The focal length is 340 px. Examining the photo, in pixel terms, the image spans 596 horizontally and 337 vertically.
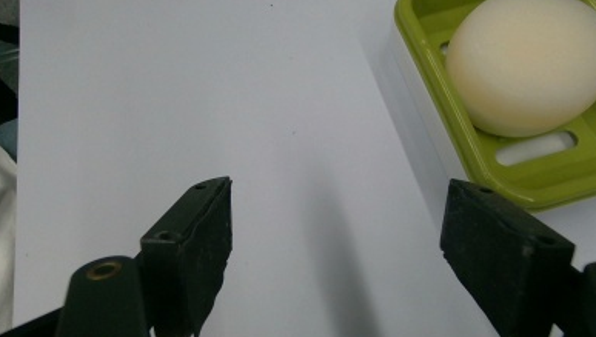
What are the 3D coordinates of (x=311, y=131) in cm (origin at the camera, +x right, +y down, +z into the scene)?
(0.8, -2.1, 19.1)

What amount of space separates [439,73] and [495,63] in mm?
23

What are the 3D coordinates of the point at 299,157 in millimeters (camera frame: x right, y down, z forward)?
(1, -6, 186)

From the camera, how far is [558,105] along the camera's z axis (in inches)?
5.41

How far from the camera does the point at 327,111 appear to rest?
0.638 feet

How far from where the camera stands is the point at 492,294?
7.6 centimetres

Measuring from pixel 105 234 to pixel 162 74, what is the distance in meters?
0.10

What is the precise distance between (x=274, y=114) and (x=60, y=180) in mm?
130

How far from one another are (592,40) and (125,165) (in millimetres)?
235

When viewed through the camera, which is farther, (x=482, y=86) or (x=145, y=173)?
(x=145, y=173)

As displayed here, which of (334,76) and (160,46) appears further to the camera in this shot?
(160,46)

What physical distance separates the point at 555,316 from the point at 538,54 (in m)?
0.11

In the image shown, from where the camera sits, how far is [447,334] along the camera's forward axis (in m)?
0.15

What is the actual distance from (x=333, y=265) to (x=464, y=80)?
0.11 m

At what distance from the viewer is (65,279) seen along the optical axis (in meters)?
0.17

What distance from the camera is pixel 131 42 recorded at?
227mm

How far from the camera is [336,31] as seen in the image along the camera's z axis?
0.21m

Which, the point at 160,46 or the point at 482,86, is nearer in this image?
the point at 482,86

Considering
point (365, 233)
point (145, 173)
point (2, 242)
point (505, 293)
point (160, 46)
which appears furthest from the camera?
point (2, 242)

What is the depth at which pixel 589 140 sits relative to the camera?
162 mm

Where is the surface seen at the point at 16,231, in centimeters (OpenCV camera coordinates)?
(-15.6, 3.5, 18.7)

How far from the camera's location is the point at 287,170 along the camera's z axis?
18.4 cm

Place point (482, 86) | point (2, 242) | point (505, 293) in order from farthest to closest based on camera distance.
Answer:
point (2, 242) > point (482, 86) > point (505, 293)
